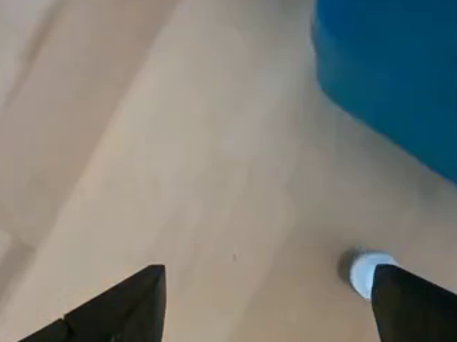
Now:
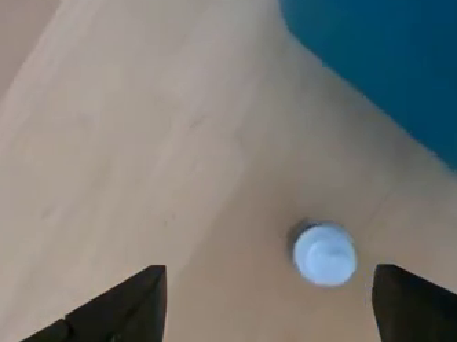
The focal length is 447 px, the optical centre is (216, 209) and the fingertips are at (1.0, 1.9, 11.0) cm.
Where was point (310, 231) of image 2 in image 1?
[360, 261]
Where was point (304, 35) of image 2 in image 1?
[336, 94]
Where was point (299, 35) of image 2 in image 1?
[332, 95]
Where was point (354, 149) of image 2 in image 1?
[387, 188]
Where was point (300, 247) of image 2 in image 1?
[354, 275]
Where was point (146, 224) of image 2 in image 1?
[215, 263]
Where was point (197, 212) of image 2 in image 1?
[259, 250]
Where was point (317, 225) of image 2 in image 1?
[364, 256]
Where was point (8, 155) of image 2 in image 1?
[93, 212]
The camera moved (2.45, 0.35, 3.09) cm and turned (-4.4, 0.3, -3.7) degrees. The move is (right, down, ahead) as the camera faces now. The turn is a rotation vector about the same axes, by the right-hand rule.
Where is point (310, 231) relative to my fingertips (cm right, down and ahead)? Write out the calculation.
Same point in image 1: (360, 261)
Lens distortion: small
With the camera's turn undone = (360, 261) rotated by (4.4, -0.3, 3.7) degrees = (354, 235)
Shift in x = 354 - 310 = 44 px
Pixels from centre = 354 - 216 = 138 px
Depth = (focal length · move right - pixels from centre · move ahead) / shift = (447 · 2.45 - 138 · 3.09) / 44 = (1095.15 - 426.42) / 44 = 668.73 / 44 = 15.2 cm
Right of the camera = (x - centre x) · depth / focal length = (310 - 216) · 15.2 / 447 = 3.2 cm
Down from the camera = (y - centre y) · depth / focal length = (231 - 209) · 15.2 / 447 = 0.7 cm
Offset = (right, down, depth) - fingertips = (3.2, 0.7, 15.2) - (1.0, 1.9, 11.0) = (2.2, -1.2, 4.2) cm
Between the fingers? no
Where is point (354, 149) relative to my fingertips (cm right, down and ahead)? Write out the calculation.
Same point in image 1: (387, 188)
Lens distortion: small
With the camera's turn undone = (387, 188) rotated by (4.4, -0.3, 3.7) degrees = (387, 165)
Shift in x = 387 - 354 = 33 px
Pixels from centre = 387 - 216 = 171 px
Depth = (focal length · move right - pixels from centre · move ahead) / shift = (447 · 2.45 - 171 · 3.09) / 33 = (1095.15 - 528.39) / 33 = 566.76 / 33 = 17.2 cm
Right of the camera = (x - centre x) · depth / focal length = (354 - 216) · 17.2 / 447 = 5.3 cm
Down from the camera = (y - centre y) · depth / focal length = (149 - 209) · 17.2 / 447 = -2.3 cm
Offset = (right, down, depth) - fingertips = (5.3, -2.3, 17.2) - (1.0, 1.9, 11.0) = (4.3, -4.2, 6.2) cm
Between the fingers? no
